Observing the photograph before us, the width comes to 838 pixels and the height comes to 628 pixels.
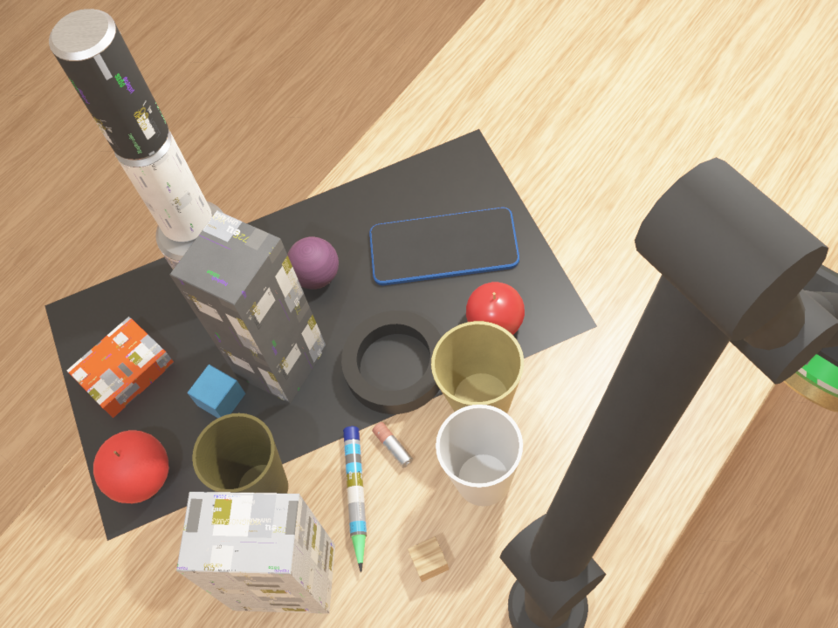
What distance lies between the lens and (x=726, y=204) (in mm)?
387

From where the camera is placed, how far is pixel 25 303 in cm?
205.3

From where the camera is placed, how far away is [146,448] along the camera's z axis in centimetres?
91.6

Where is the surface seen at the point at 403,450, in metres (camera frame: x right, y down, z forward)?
(-0.015, 0.135, 0.937)

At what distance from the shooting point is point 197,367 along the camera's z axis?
1017mm

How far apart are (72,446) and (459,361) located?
3.960 ft

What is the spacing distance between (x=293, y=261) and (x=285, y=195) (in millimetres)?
1143

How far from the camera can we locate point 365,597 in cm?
88.7

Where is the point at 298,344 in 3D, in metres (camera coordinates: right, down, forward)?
(-0.119, 0.031, 0.946)

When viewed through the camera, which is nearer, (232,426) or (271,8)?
(232,426)

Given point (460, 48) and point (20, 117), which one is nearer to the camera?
point (460, 48)

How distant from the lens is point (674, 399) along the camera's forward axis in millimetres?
469

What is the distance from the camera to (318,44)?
2320 millimetres

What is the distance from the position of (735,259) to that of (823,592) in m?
1.45

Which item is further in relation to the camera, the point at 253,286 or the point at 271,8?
the point at 271,8

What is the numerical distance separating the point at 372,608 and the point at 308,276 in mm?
345

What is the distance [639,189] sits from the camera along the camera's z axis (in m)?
1.07
